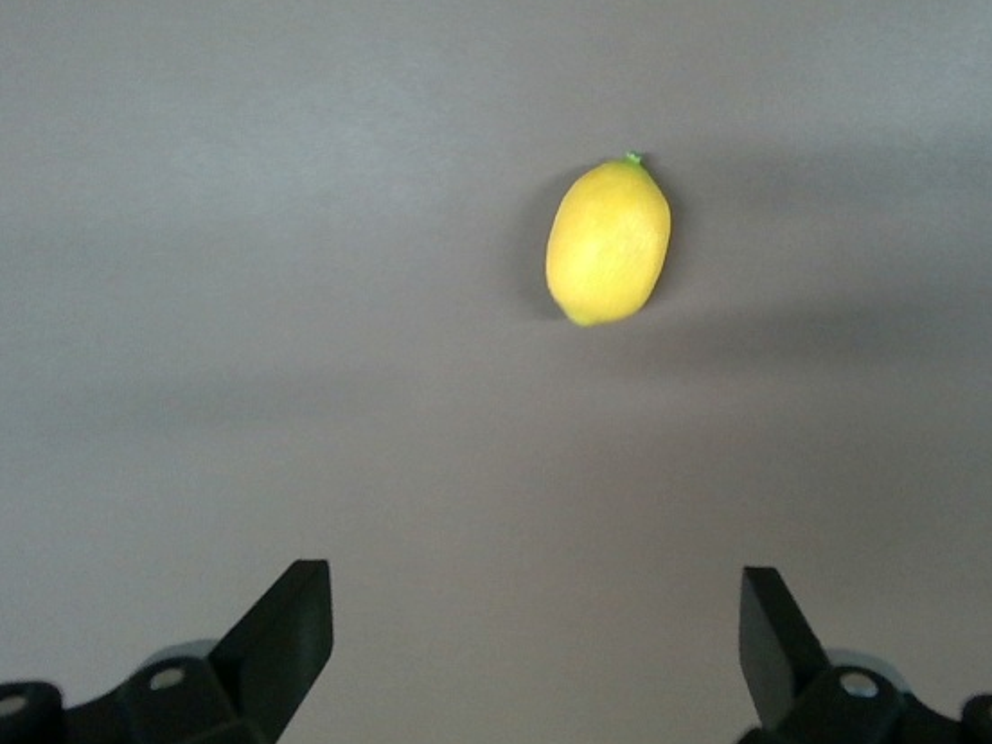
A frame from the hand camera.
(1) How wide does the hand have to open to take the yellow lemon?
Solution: Width-wise, the yellow lemon comes in at 0.062 metres.
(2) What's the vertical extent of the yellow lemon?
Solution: The yellow lemon stands 0.049 metres high.
